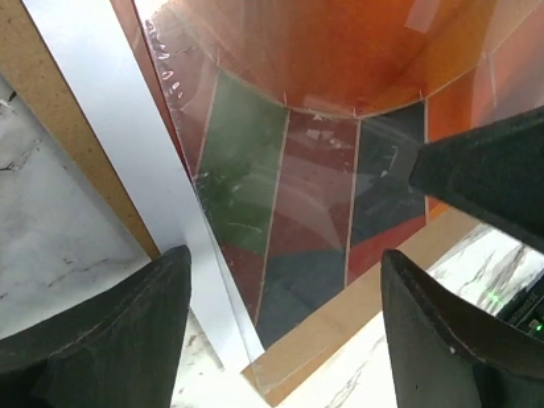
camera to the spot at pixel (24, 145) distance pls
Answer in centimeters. 12.2 cm from the camera.
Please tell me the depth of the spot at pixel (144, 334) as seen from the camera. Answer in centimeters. Depth: 11.0 cm.
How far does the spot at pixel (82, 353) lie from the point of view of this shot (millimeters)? Estimated at 81 mm.
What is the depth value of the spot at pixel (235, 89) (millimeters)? Roughly 141 mm.
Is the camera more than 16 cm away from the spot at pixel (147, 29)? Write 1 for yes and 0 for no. 0
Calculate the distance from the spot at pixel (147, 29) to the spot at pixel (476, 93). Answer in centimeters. The distance is about 13.5 cm.
